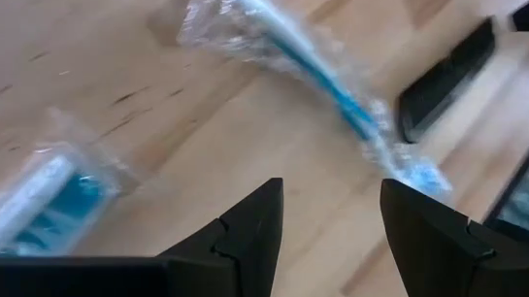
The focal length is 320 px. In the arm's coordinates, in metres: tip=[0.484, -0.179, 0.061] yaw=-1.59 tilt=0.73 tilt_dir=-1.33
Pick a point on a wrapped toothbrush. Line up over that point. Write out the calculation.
Wrapped toothbrush: pixel (43, 195)
Where the gripper would land: (271, 172)
Gap right in the picture ≈ -0.076 m
Gap up in the picture ≈ 0.008 m, ignoring height (the point only appears below the landing spot because of the viewpoint)
Picture right, in the arm's axes = (cos(yaw), sin(yaw)) = (cos(-1.59), sin(-1.59)) = (-0.019, -1.000)
Picture up, in the arm's axes = (-sin(yaw), cos(yaw)) = (1.000, -0.019)
Move = gap right × picture right + gap up × picture up = -0.076 × (-0.019, -1.000) + 0.008 × (1.000, -0.019) = (0.009, 0.076) m
Goal = tip + move = (0.484, -0.179) + (0.009, 0.076) = (0.493, -0.103) m
Length of the move = √(0.009² + 0.076²) = 0.077 m
Already lined up (within 0.02 m)? 0.077 ≥ 0.02, so no
